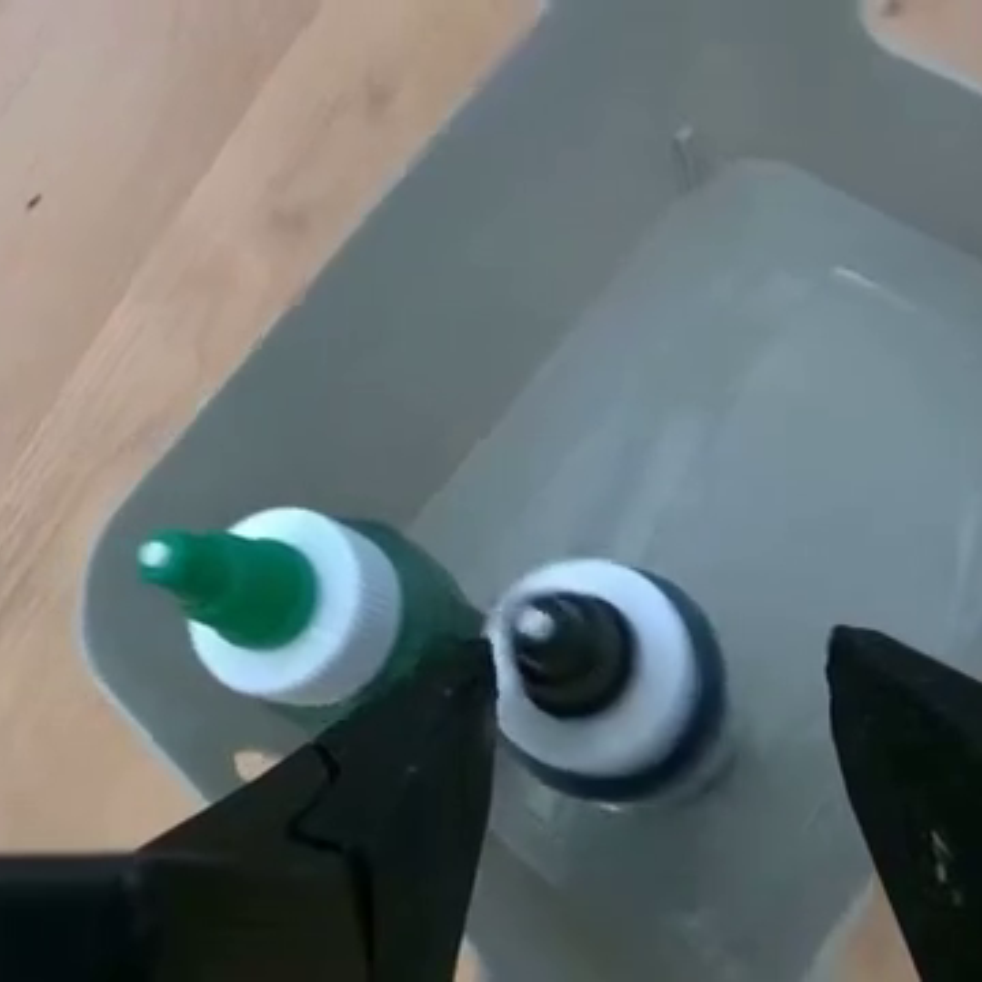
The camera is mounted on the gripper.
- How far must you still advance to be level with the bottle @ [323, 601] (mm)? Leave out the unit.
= 9
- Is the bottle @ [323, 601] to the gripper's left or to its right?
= left
